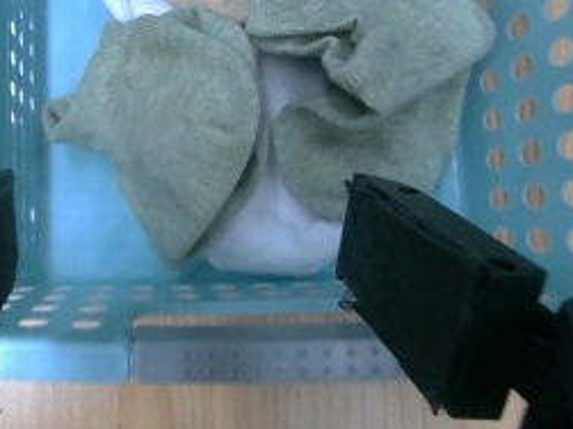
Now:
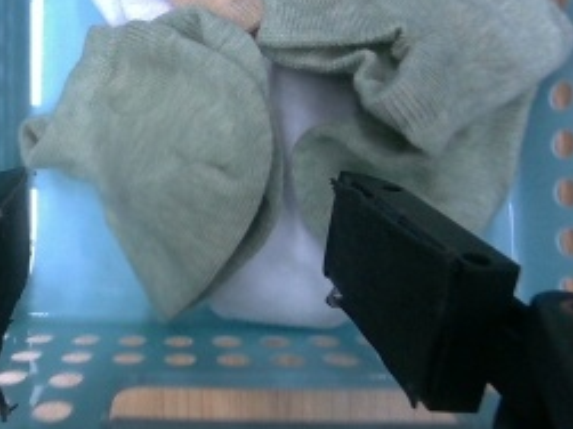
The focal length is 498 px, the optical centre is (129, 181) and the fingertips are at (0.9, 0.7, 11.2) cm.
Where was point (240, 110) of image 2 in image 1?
[234, 82]
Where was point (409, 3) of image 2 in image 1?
[364, 1]
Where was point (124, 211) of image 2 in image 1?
[137, 172]
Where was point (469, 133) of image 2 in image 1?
[417, 110]
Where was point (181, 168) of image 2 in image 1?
[187, 129]
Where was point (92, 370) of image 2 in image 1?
[113, 303]
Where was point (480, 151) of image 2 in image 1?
[427, 126]
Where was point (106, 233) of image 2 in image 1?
[118, 198]
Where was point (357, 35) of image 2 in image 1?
[323, 24]
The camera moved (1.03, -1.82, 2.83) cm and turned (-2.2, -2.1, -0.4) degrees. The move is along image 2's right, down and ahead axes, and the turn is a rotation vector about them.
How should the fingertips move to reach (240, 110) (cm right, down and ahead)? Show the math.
Match in image 1: (234, 82)
Lens distortion: small
Without the rotation = (234, 82) rotated by (2.2, 2.1, 0.4) degrees = (255, 62)
Disparity in y = 62 − 110 = -48 px
Pixels from centre = 62 − 181 = -119 px
Depth = (focal length × move down − pixels from centre × move ahead) ÷ disparity = (498 × (-1.82) − (-119) × 2.83) ÷ (-48) = (-906.36 − (-336.77)) ÷ (-48) = -569.59 ÷ (-48) = 11.9 cm
Right of the camera = (x − centre x) × depth ÷ focal length = (240 − 129) × 11.9 ÷ 498 = 2.7 cm
Down from the camera = (y − centre y) × depth ÷ focal length = (110 − 181) × 11.9 ÷ 498 = -1.7 cm
Offset = (right, down, depth) − fingertips = (2.7, -1.7, 11.9) − (0.9, 0.7, 11.2) = (1.8, -2.4, 0.7) cm
Between the fingers? no
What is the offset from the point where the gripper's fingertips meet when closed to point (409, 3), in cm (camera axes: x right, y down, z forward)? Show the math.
Match in image 1: (364, 1)
Lens distortion: small
Without the rotation = (364, 1) rotated by (2.2, 2.1, 0.4) degrees = (392, -23)
Disparity in y = -23 − 3 = -26 px
Pixels from centre = -23 − 181 = -204 px
Depth = (focal length × move down − pixels from centre × move ahead) ÷ disparity = (498 × (-1.82) − (-204) × 2.83) ÷ (-26) = (-906.36 − (-577.32)) ÷ (-26) = -329.04 ÷ (-26) = 12.7 cm
Right of the camera = (x − centre x) × depth ÷ focal length = (409 − 129) × 12.7 ÷ 498 = 7.1 cm
Down from the camera = (y − centre y) × depth ÷ focal length = (3 − 181) × 12.7 ÷ 498 = -4.5 cm
Offset = (right, down, depth) − fingertips = (7.1, -4.5, 12.7) − (0.9, 0.7, 11.2) = (6.2, -5.2, 1.5) cm
Between the fingers? no
